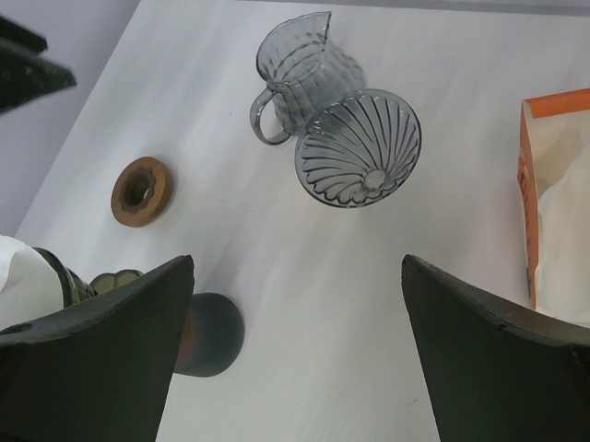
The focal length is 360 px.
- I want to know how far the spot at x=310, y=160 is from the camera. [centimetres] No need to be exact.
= 33
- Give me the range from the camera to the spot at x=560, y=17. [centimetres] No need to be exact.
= 34
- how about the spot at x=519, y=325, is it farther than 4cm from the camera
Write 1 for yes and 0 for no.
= 1
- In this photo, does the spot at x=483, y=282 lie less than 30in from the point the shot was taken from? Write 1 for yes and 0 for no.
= 1
